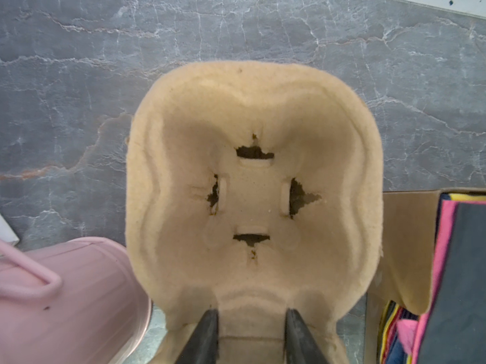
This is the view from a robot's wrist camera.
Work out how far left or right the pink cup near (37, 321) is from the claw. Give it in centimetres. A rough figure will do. left: 9
